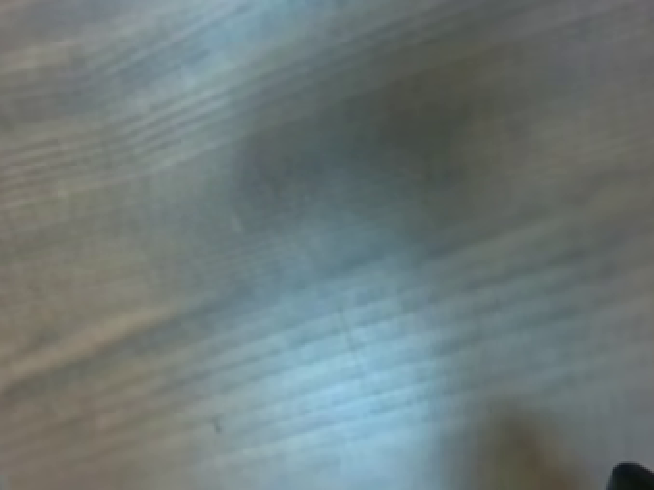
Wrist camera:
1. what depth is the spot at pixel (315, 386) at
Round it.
9 in
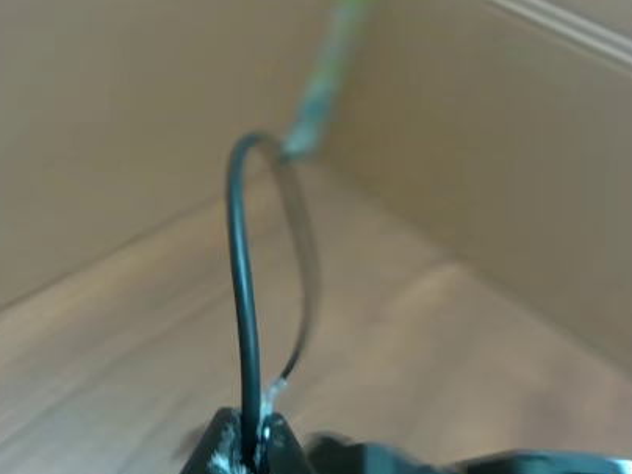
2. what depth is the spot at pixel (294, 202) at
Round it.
40 in
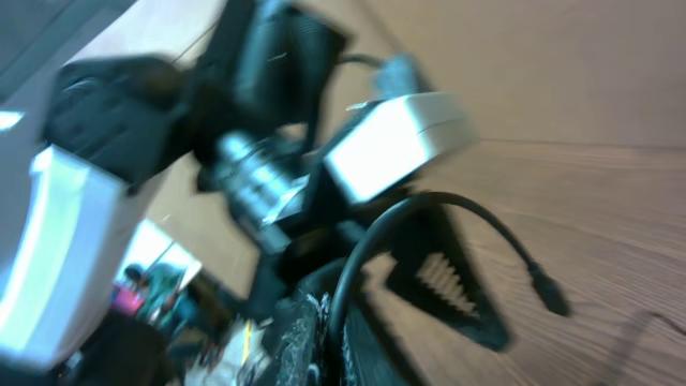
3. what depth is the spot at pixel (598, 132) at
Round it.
23 in
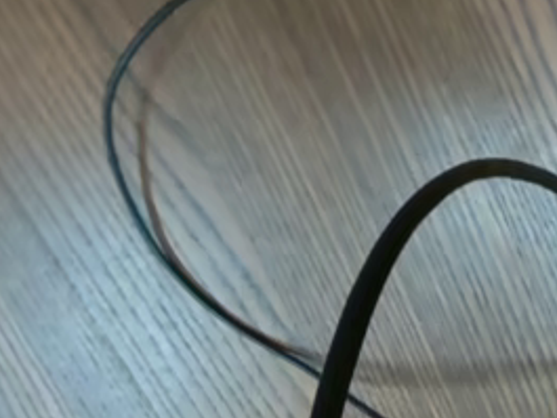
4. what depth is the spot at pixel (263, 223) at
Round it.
11 in
